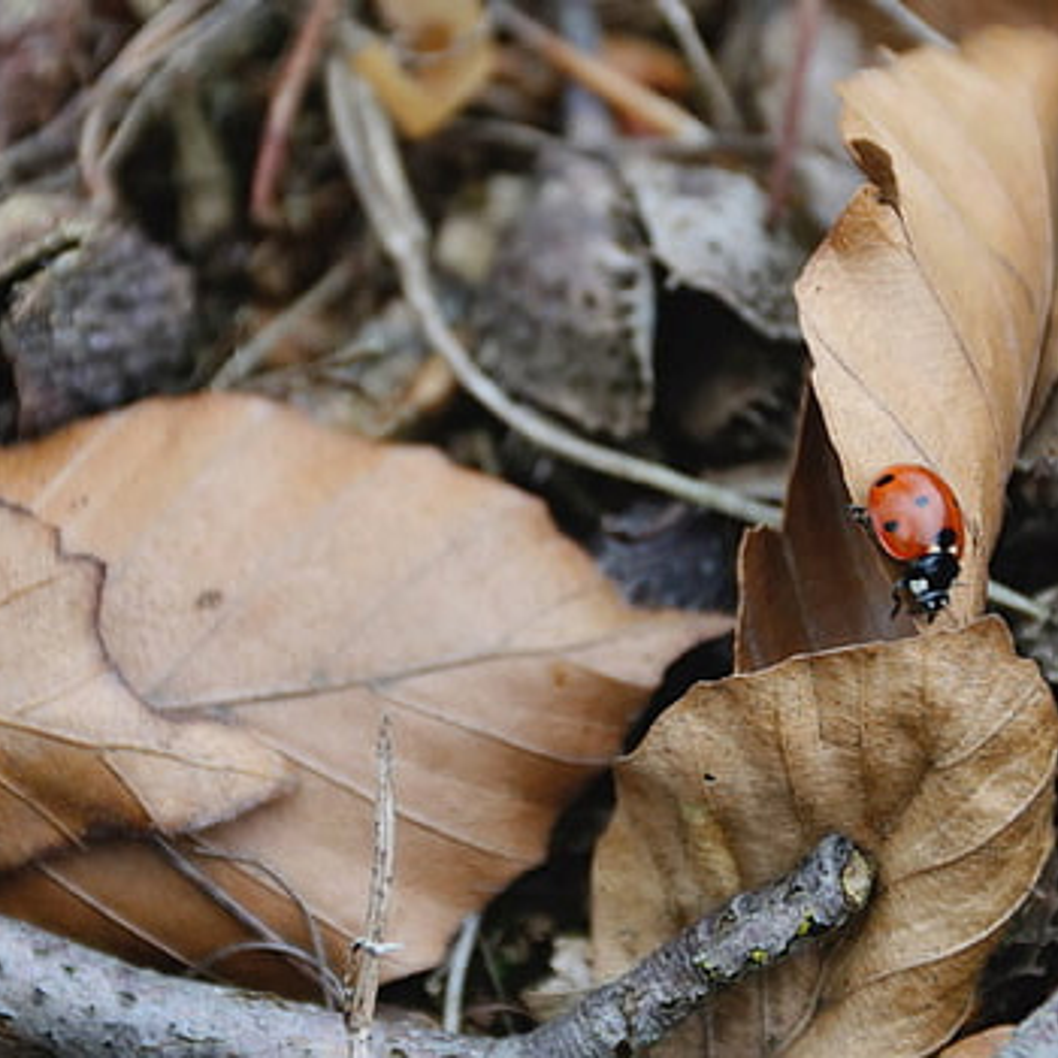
[INFO] front-most of the twig at (424, 300), the dry brown leaf at (324, 657): the dry brown leaf
[INFO] the ladybug's red shell depth (from camera): 109 mm
